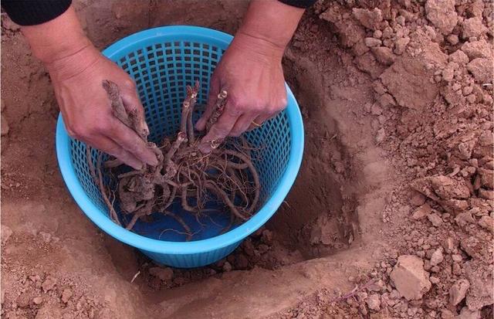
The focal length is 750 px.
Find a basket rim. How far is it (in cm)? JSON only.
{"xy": [199, 243], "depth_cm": 91.1}
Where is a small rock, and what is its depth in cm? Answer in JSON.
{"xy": [411, 277], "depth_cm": 91.4}
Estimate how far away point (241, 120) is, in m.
0.896
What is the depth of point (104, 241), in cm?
104.9
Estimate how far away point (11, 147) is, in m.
1.013
